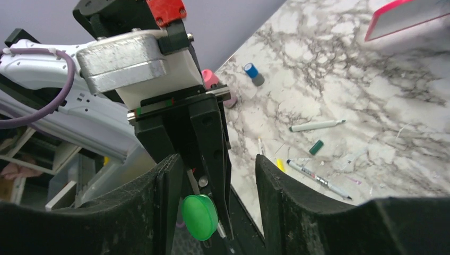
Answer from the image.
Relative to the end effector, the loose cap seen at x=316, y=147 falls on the right.
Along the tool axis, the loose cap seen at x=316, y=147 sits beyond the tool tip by 18.1 cm.
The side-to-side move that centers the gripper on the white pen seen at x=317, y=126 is 19.3 cm to the right.
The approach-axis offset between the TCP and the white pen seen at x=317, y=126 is 22.6 cm.
